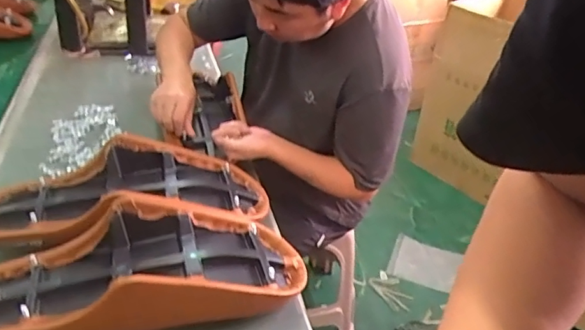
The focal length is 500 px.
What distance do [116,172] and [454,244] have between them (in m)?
1.619

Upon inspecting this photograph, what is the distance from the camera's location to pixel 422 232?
2.085 meters

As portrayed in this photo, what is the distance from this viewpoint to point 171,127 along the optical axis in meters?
0.981

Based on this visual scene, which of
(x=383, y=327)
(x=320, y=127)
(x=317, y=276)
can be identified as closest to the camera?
(x=320, y=127)

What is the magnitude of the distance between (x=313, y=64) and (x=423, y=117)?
141.1 cm

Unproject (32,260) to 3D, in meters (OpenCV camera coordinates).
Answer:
(-0.354, 0.130, 0.671)

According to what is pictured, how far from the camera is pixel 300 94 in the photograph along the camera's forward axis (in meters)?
1.099

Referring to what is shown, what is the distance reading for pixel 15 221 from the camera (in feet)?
2.556

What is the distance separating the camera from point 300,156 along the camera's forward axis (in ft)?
3.400

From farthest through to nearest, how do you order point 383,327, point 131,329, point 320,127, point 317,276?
1. point 317,276
2. point 383,327
3. point 320,127
4. point 131,329

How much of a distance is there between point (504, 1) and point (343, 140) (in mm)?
1824

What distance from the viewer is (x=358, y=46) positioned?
1.044 metres

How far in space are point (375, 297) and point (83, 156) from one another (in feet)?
3.790

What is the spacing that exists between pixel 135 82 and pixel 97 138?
14.48 inches

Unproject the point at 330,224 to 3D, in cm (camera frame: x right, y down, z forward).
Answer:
(9.2, 14.4, 121.4)

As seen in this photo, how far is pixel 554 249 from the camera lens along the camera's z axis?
33.3 centimetres

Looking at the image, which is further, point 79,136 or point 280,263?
point 79,136

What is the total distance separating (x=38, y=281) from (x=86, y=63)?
907 millimetres

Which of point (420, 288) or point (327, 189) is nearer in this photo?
point (327, 189)

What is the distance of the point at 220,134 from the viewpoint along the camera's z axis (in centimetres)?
97.2

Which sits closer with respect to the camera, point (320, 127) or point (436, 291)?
point (320, 127)

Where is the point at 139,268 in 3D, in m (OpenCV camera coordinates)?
(-0.209, 0.141, 0.679)

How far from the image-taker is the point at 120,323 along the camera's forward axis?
1.971 feet
